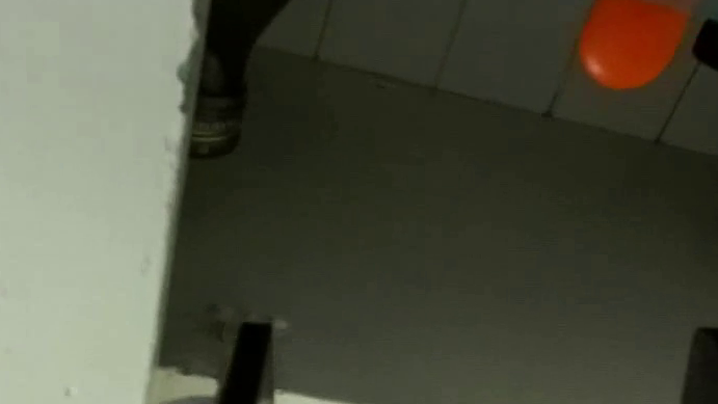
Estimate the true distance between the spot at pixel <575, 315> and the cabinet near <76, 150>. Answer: about 22.0 cm
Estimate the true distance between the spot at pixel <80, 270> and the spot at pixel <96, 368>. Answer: about 3.3 cm
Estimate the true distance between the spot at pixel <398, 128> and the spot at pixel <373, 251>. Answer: about 14.0 cm
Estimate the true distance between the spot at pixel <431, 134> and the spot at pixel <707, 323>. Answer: about 18.3 cm
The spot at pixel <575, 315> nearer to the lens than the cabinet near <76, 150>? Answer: nope
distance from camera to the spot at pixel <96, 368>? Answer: about 20.2 cm
